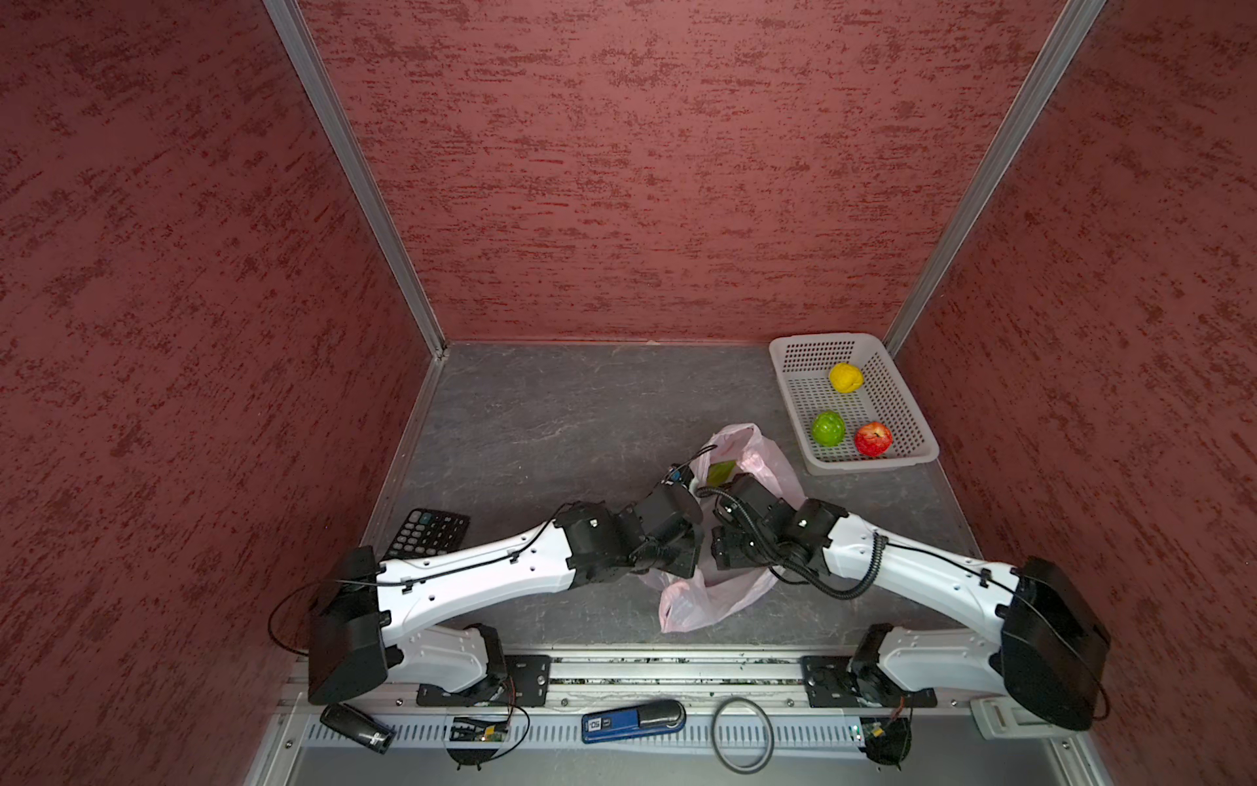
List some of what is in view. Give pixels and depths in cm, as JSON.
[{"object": "blue black handheld device", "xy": [667, 714], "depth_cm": 67.7}, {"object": "black cable ring", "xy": [738, 699], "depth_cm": 73.3}, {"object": "small black device", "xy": [364, 729], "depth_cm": 68.5}, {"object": "aluminium front rail", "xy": [743, 682], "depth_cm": 76.5}]
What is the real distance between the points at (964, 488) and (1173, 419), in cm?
42.6
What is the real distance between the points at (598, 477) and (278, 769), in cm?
64.5
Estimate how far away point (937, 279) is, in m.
1.093
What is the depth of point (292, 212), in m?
0.762
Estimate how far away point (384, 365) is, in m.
1.033
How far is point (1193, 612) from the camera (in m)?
0.583
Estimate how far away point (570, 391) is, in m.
1.141
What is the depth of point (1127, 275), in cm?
66.7
